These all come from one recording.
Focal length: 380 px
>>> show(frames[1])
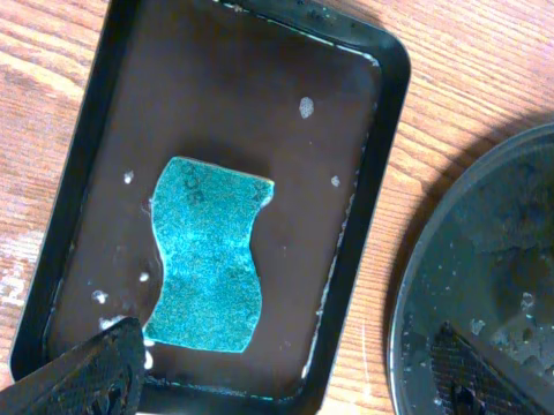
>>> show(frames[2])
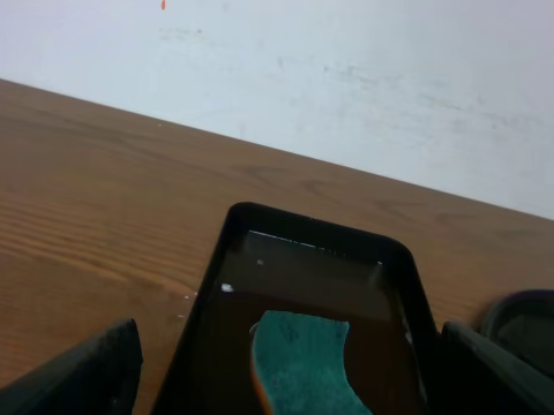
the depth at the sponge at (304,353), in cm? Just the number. 25.5
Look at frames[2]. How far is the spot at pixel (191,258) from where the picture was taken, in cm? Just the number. 35.2
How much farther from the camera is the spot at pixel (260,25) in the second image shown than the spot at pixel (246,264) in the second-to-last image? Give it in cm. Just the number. 26.0
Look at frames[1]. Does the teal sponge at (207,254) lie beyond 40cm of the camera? no
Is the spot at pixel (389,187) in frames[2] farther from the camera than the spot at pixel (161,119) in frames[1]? yes
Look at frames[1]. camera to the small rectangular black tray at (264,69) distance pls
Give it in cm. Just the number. 26.2
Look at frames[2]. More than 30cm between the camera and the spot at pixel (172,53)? yes
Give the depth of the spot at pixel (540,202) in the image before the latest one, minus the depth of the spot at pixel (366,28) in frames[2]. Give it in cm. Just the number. -19.9
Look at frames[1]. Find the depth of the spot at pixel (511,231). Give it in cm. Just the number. 31.0
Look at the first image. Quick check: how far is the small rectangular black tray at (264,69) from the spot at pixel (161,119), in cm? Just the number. 7.9
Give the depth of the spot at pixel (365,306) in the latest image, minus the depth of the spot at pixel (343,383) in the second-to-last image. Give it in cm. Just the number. 5.5
